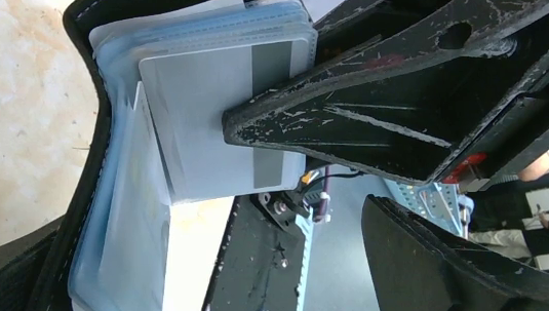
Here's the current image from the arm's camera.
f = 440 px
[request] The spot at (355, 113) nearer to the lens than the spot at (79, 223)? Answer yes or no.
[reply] No.
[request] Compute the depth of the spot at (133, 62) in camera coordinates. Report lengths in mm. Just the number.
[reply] 131
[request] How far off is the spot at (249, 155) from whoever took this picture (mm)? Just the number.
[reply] 178
